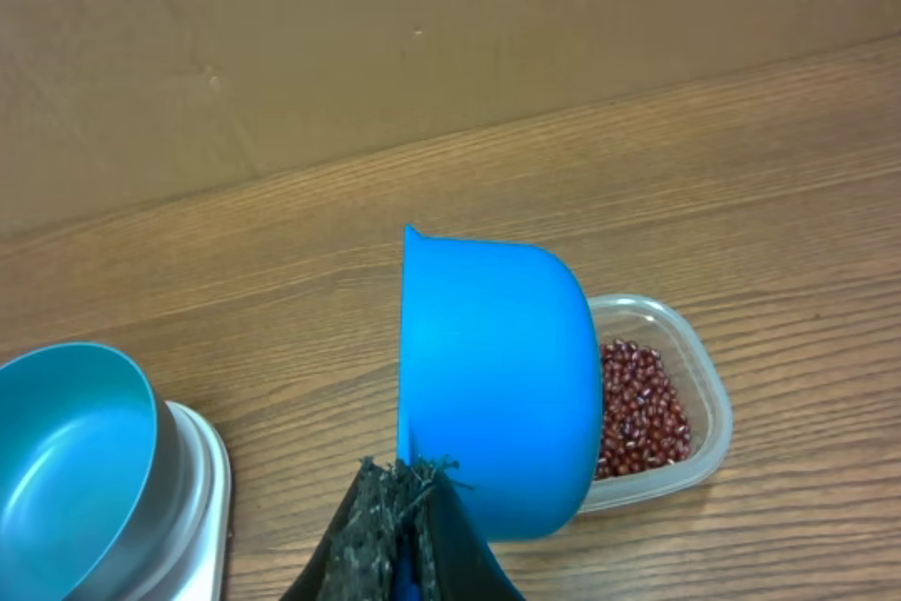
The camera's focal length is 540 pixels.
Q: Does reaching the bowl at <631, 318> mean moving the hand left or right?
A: right
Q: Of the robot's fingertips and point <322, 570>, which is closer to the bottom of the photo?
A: point <322, 570>
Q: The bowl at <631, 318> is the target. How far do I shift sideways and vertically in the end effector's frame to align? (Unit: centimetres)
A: right 13.0cm and down 7.8cm
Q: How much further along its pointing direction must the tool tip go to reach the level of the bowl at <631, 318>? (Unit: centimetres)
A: 22.5cm
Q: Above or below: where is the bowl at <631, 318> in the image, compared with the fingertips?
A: above
